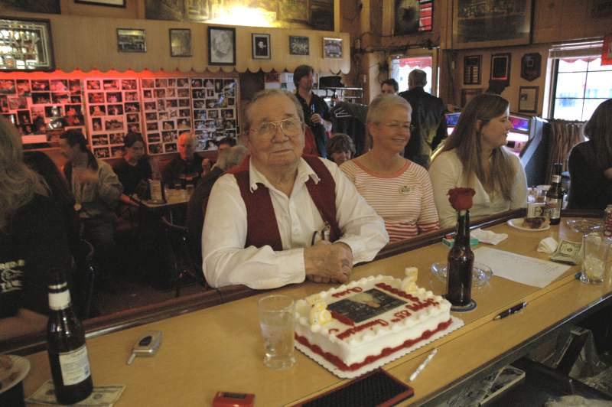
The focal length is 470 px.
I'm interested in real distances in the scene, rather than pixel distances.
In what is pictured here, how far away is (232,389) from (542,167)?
20.5 feet

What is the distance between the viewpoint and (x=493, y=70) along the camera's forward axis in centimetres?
763

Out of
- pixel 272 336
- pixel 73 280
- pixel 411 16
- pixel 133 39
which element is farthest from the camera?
pixel 411 16

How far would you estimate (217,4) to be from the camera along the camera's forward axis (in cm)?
657

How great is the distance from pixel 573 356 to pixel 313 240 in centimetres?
110

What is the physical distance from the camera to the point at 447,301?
1.30 meters

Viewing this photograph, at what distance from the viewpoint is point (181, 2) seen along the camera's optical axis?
6238 millimetres

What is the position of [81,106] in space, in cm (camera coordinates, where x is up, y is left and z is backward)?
(118, 273, -567)

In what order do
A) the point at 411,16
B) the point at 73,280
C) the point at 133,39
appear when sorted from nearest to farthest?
the point at 73,280
the point at 133,39
the point at 411,16

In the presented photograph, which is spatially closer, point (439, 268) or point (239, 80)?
point (439, 268)

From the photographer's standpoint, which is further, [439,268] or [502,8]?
[502,8]

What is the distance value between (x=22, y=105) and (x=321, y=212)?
4773mm

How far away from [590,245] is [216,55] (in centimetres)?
513

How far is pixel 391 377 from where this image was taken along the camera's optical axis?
106 centimetres

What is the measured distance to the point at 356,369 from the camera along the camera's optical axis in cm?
108

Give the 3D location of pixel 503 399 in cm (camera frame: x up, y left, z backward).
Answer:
(-62, -63, -147)

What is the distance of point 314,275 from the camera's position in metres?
1.59

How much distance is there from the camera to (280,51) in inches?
251

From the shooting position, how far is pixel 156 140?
6309 millimetres

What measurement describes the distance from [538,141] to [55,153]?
5.98 meters

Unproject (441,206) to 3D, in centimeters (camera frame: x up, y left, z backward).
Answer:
(-2, -79, -274)

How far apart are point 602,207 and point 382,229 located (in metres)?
2.06
